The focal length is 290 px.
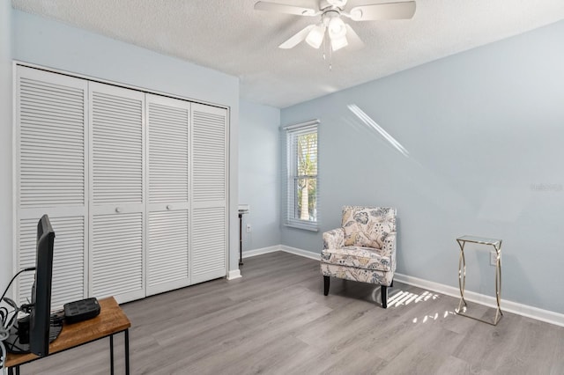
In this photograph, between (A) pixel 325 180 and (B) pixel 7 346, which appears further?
(A) pixel 325 180

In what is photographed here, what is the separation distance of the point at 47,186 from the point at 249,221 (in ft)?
9.08

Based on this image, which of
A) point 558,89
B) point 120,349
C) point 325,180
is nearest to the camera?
point 120,349

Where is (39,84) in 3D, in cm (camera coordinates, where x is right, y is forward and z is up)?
(-200, 236, 85)

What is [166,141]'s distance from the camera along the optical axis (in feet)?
10.1

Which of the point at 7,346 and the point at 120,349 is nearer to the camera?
the point at 7,346

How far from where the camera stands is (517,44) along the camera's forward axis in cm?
261

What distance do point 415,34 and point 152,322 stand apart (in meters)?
3.46

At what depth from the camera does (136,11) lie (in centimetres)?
229

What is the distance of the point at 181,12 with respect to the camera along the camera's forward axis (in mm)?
2295

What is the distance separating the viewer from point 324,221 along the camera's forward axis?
441 centimetres

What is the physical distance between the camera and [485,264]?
9.19 ft

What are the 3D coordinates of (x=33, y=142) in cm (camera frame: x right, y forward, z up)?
(-202, 233, 37)

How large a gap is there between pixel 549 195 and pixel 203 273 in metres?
3.50

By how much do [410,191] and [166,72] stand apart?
303 centimetres

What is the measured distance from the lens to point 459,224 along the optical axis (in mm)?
2980

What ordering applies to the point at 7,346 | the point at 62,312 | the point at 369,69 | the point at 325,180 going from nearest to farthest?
1. the point at 7,346
2. the point at 62,312
3. the point at 369,69
4. the point at 325,180

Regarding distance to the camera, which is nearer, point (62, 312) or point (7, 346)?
point (7, 346)

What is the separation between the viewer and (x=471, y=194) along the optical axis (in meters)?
2.89

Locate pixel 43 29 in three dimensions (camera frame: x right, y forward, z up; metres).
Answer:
(-1.97, 2.37, 1.31)

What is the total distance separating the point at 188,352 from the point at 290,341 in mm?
742

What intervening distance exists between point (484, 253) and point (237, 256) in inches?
107

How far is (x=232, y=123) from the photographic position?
11.8 feet
